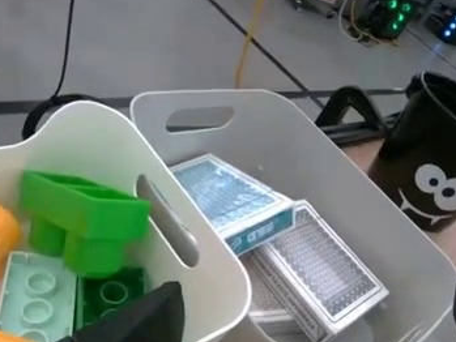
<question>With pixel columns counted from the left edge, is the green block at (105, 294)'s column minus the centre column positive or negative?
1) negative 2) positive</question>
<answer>1</answer>
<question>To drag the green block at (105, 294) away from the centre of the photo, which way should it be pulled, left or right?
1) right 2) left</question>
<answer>2</answer>
